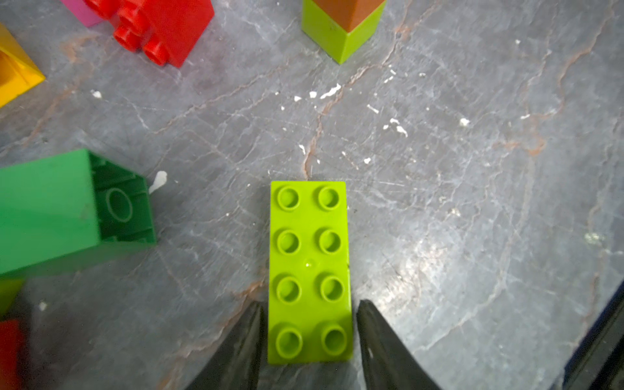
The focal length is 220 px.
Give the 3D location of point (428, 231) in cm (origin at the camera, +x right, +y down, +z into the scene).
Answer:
(6.0, 1.7, 11.2)

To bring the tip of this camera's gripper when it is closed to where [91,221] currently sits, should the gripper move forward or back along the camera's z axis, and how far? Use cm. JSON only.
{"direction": "back", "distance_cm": 2.6}

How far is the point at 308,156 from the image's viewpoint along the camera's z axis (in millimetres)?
114

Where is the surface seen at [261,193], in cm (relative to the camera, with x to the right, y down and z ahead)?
(-2.4, -0.1, 10.8)

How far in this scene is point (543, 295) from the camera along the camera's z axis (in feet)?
0.363

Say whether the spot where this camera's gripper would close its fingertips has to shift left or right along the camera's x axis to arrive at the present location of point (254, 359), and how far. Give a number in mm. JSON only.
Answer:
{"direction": "left", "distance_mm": 21}

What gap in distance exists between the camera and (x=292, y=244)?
0.086 m

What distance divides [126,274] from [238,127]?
0.081 m

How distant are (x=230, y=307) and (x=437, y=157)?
0.126 meters

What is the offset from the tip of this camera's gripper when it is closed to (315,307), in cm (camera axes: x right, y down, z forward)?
(0.2, -1.2, -1.3)

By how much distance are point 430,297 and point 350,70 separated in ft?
0.395

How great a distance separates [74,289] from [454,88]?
0.699ft

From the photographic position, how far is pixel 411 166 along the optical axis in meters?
0.117

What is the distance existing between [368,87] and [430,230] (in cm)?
8.0

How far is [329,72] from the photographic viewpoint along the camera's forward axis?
0.407ft

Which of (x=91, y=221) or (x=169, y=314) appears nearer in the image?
(x=91, y=221)

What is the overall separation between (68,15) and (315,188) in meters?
0.160

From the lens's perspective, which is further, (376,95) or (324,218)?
(376,95)

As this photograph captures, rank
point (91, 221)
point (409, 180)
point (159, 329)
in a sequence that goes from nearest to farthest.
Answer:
point (91, 221) < point (159, 329) < point (409, 180)

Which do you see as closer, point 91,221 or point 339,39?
point 91,221

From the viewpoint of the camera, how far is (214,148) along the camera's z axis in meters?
0.110

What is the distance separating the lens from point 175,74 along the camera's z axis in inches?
4.55

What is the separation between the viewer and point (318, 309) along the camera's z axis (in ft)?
0.268

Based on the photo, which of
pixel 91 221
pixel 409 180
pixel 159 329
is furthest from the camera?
pixel 409 180

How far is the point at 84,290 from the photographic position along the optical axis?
93 millimetres

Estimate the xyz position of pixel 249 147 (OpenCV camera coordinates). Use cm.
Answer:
(-3.1, -2.3, 11.2)

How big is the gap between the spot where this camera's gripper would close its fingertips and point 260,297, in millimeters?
24
